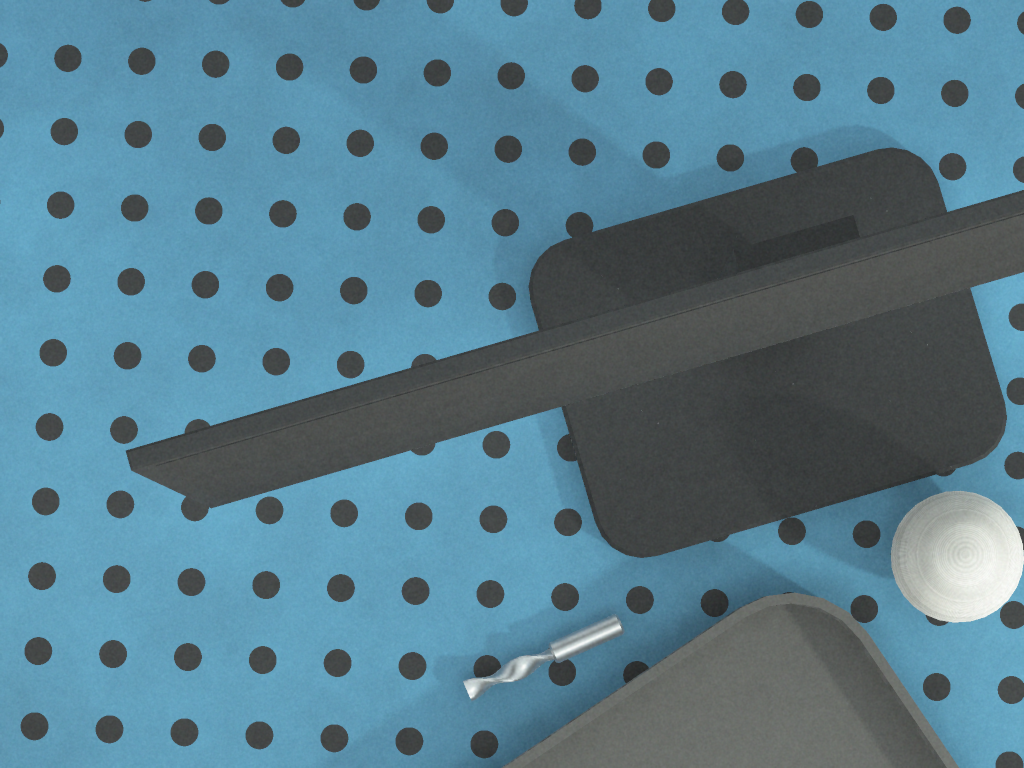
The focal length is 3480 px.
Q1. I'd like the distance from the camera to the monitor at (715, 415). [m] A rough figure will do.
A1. Somewhere near 1.8 meters.

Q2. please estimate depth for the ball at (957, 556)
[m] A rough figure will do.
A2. Roughly 1.7 meters.

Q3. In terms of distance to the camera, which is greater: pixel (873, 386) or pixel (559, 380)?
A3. Pixel (873, 386) lies farther out.

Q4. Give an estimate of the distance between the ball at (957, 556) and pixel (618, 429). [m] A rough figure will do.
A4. That's roughly 0.2 meters.

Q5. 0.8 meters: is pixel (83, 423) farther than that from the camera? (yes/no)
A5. yes

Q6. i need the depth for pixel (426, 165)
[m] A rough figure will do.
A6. The camera is 1.8 meters from pixel (426, 165).

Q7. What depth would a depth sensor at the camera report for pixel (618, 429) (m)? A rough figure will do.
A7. Roughly 1.8 meters from the viewpoint.

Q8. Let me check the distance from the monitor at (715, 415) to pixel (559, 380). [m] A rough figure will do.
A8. They're about 0.3 meters apart.

